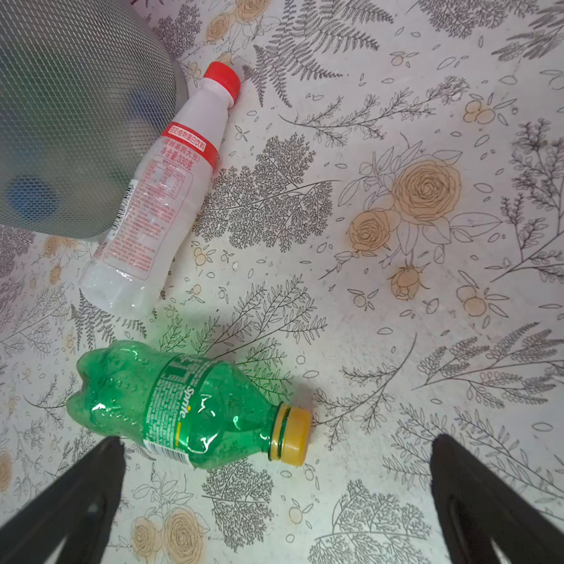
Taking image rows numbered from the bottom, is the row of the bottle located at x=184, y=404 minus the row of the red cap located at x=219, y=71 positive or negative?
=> negative
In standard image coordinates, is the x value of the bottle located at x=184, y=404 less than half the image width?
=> yes
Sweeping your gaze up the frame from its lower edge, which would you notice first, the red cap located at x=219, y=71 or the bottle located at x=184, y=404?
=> the bottle
